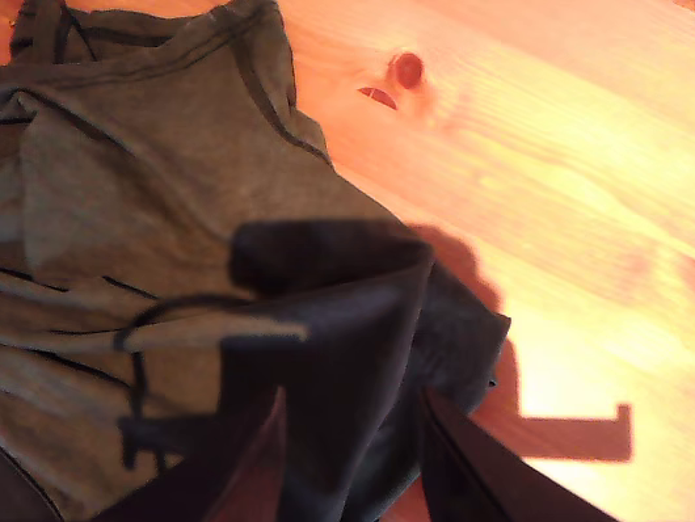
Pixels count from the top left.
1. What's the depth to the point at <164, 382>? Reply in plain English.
Close to 0.242 meters.
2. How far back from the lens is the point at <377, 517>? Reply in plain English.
0.216 meters, roughly.
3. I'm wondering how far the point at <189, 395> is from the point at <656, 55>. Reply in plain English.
Around 0.234 meters, point to point.
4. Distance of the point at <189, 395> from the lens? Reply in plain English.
That's 0.239 meters.
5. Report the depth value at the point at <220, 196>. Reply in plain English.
About 0.248 meters from the camera.
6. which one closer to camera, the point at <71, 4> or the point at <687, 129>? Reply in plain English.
The point at <687, 129>, I think.
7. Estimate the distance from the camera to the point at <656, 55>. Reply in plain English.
The point at <656, 55> sits about 0.248 meters away.
